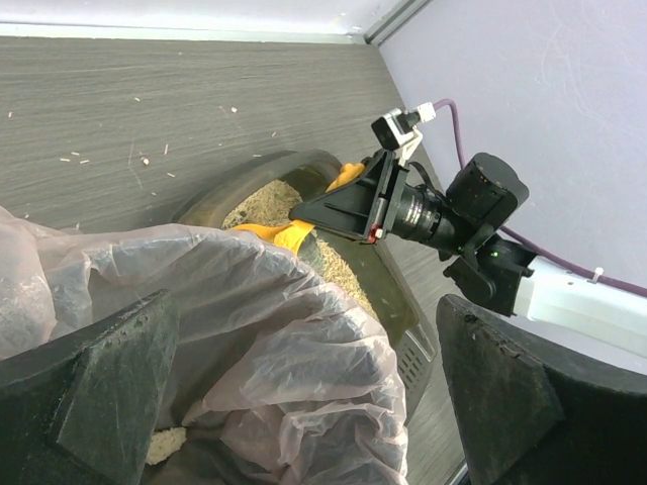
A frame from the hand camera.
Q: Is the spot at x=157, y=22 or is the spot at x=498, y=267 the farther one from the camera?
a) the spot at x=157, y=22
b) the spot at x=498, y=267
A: a) the spot at x=157, y=22
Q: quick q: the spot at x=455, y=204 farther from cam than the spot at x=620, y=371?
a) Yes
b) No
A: a) Yes
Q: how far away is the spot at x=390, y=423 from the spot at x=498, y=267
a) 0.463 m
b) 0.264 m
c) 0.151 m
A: b) 0.264 m
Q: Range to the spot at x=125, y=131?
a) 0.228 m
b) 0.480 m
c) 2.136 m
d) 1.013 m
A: b) 0.480 m
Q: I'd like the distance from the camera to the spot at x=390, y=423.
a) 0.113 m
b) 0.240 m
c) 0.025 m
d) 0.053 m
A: b) 0.240 m
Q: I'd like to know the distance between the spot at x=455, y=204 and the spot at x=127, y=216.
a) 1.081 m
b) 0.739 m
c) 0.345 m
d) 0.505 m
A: c) 0.345 m
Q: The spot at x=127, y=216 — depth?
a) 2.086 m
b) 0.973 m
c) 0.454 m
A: c) 0.454 m
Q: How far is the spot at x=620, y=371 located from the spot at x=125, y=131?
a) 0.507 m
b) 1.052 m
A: a) 0.507 m
